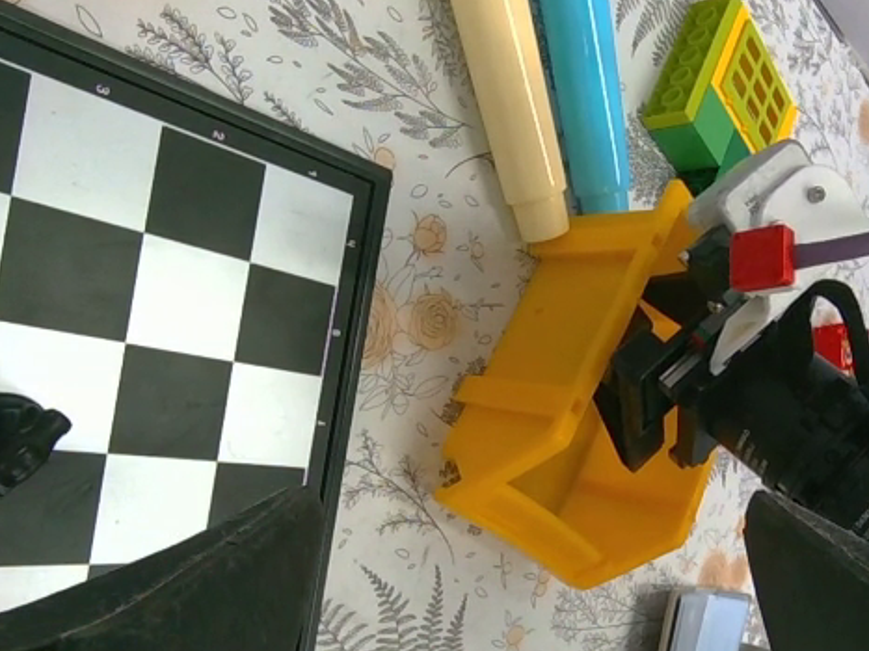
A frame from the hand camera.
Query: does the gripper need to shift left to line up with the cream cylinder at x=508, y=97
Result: yes
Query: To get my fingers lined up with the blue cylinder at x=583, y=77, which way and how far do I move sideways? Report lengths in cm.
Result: 2.2 centimetres to the right, more or less.
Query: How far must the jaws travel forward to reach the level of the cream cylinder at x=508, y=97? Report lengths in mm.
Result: Something like 239 millimetres.
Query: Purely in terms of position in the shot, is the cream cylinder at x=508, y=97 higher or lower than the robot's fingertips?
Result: The cream cylinder at x=508, y=97 is higher in the shot.
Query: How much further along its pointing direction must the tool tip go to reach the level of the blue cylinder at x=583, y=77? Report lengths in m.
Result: Approximately 0.278 metres.
